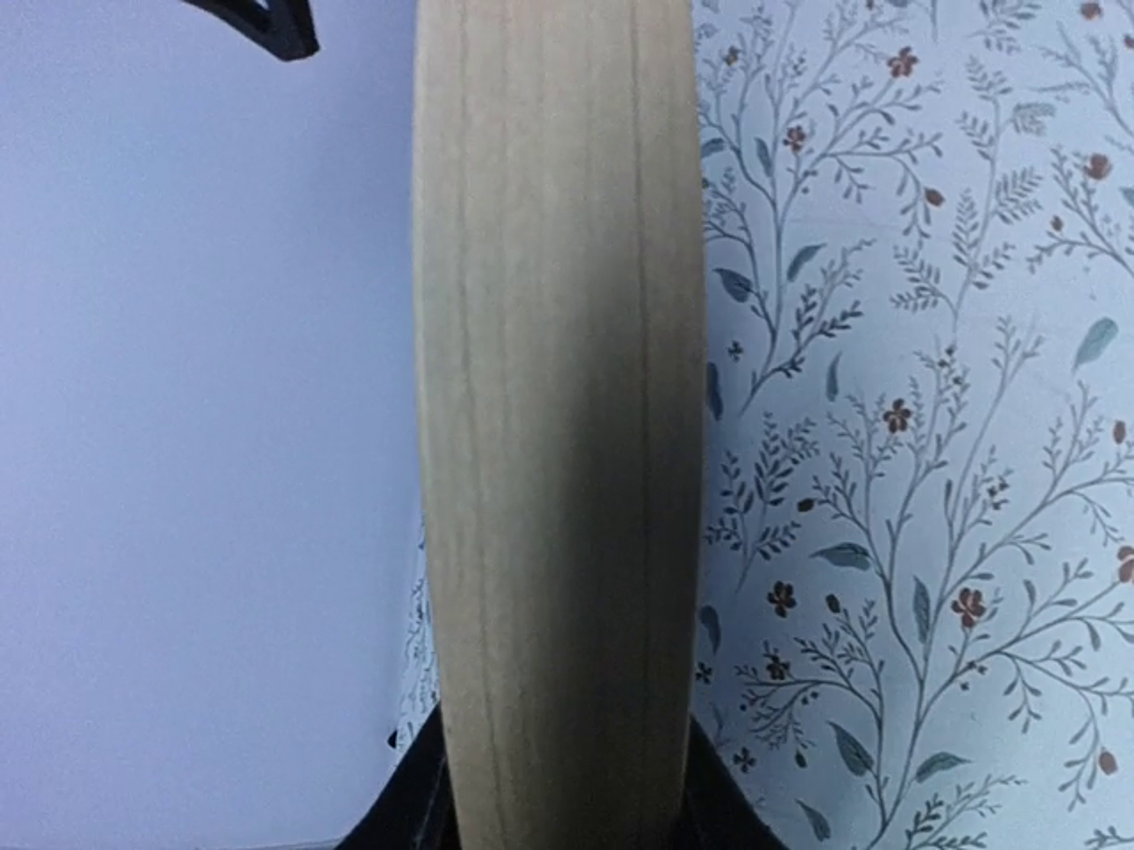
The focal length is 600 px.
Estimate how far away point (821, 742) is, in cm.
24.2
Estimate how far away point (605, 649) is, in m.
0.075
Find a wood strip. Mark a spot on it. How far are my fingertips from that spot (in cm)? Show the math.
Where the fingertips would meet: at (563, 722), depth ~ 9.4 cm
Wood strip: at (560, 296), depth ~ 6.9 cm
Forward = object depth - fingertip depth = 6.9 - 9.4 = -2.5 cm
Right of the fingertips ~ 0.0 cm
Down from the fingertips ~ -6.6 cm
Straight-line distance = sqrt(forward**2 + right**2 + down**2) = sqrt((-2.5)**2 + 0.0**2 + (-6.6)**2) = 7.1 cm
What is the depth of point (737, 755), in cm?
7.0
